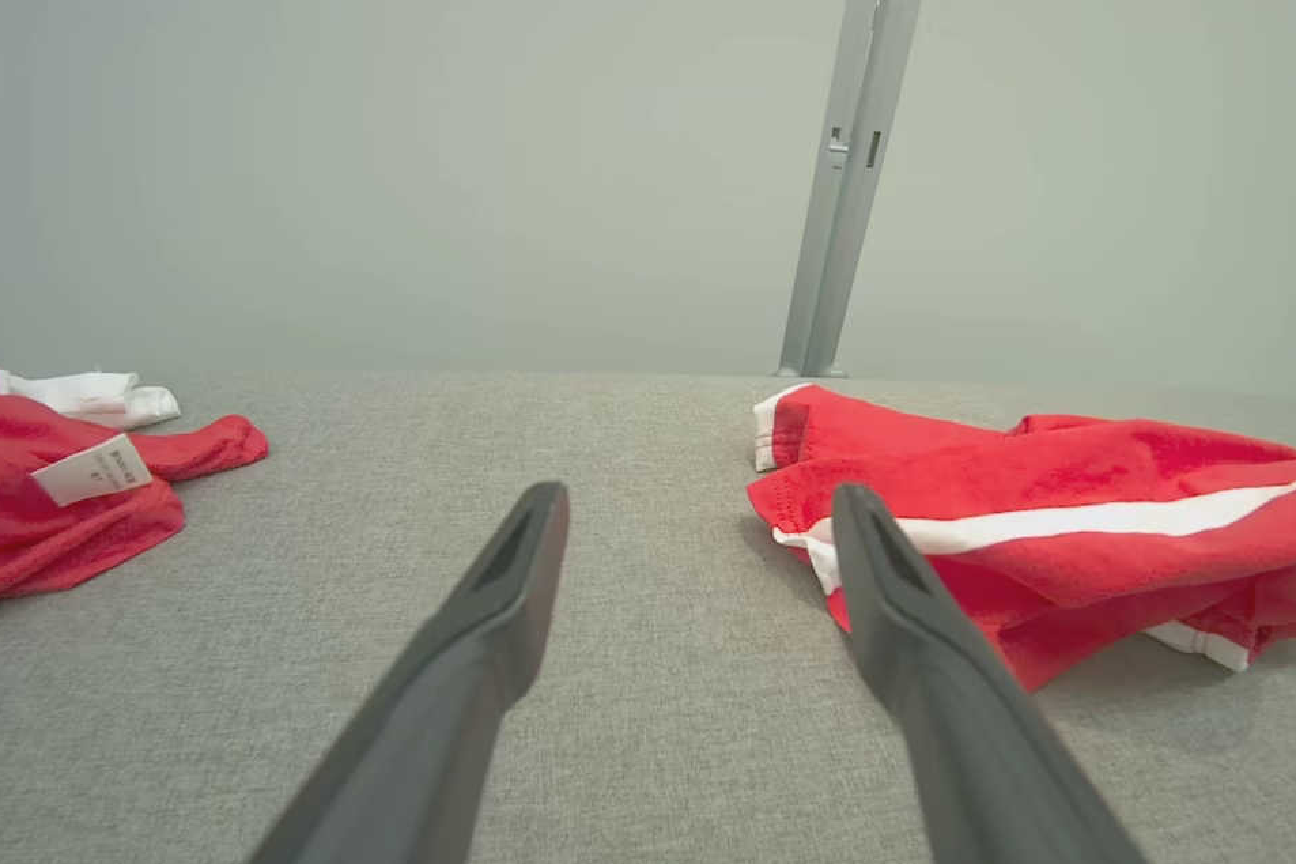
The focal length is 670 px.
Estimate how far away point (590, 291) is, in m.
0.690
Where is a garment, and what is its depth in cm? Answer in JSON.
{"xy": [1206, 539], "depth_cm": 19.8}
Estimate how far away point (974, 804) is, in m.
0.062
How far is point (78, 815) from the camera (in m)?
0.170
